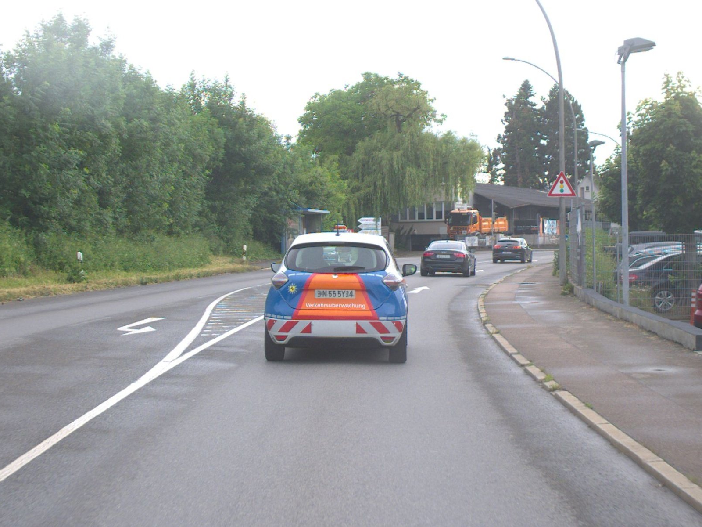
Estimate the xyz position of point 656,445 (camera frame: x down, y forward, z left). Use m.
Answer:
(1.25, 10.48, -2.12)

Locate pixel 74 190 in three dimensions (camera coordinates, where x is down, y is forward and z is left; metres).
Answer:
(-2.14, 44.50, 8.20)

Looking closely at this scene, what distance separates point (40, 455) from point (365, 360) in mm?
7311

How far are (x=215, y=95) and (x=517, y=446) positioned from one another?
214 feet

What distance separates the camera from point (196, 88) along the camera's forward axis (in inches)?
2438

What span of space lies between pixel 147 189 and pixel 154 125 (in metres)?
6.23

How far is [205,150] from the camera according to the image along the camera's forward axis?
67.5 metres

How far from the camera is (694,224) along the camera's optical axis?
117ft

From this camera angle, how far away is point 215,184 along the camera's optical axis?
69241 millimetres

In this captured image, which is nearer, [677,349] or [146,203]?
[677,349]

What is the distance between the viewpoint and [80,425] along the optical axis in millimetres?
11536

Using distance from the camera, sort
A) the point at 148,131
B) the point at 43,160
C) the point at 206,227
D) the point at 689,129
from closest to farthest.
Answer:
1. the point at 689,129
2. the point at 43,160
3. the point at 148,131
4. the point at 206,227

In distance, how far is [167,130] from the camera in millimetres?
55885

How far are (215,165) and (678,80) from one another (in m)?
37.3

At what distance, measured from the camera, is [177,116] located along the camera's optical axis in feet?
191

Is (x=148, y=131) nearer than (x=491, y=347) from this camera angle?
No

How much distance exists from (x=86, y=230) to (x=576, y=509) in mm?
41516

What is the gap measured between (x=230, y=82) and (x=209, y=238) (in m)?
11.0

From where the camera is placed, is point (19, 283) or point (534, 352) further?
point (19, 283)

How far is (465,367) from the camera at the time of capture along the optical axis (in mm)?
17410

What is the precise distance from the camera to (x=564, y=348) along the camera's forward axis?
772 inches

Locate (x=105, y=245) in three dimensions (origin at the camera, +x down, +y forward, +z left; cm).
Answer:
(-59, 4905, 802)

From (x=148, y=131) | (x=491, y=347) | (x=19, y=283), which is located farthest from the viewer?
(x=148, y=131)
